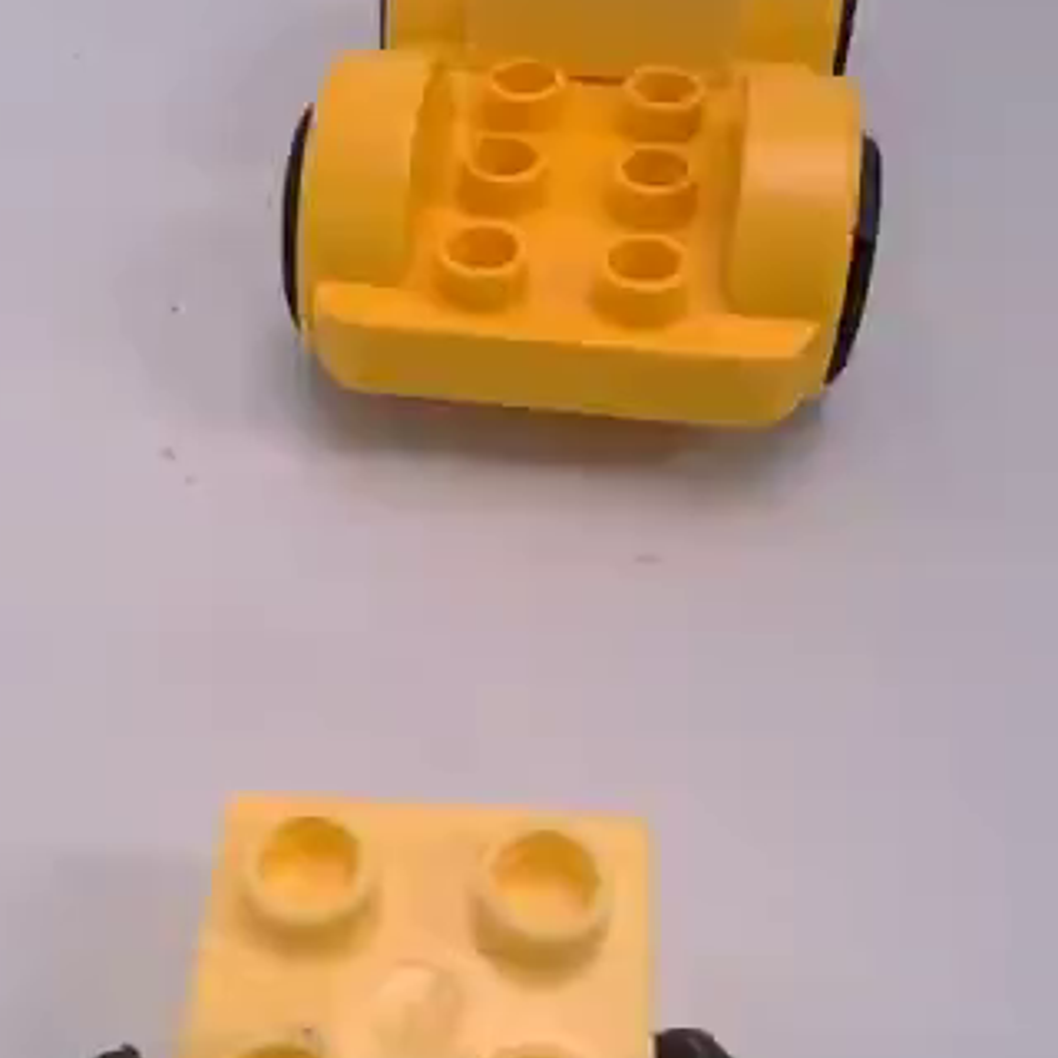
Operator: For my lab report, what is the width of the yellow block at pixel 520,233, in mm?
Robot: Roughly 55 millimetres.
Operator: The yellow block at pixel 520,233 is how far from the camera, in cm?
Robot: Roughly 13.7 centimetres.
